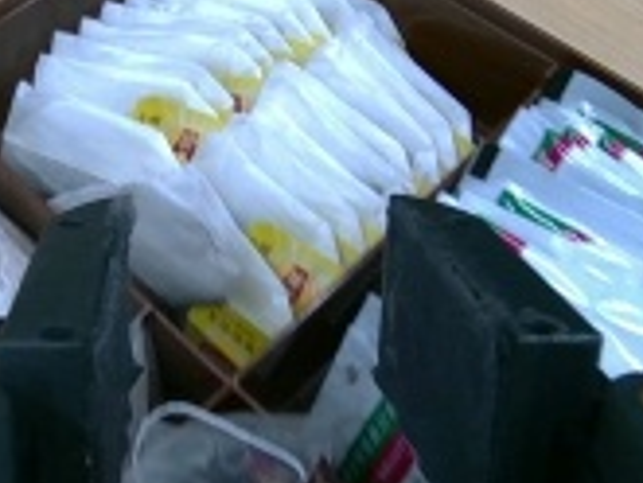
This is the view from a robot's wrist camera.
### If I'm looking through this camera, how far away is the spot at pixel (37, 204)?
217 mm.

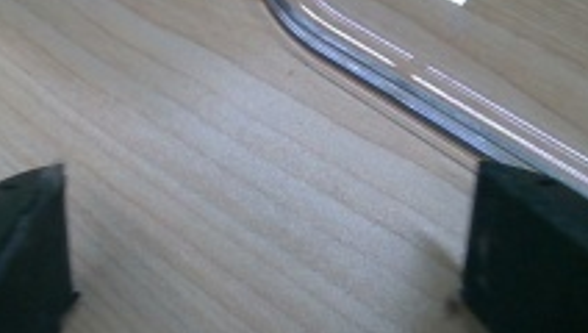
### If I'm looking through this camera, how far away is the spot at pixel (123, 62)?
126 mm.

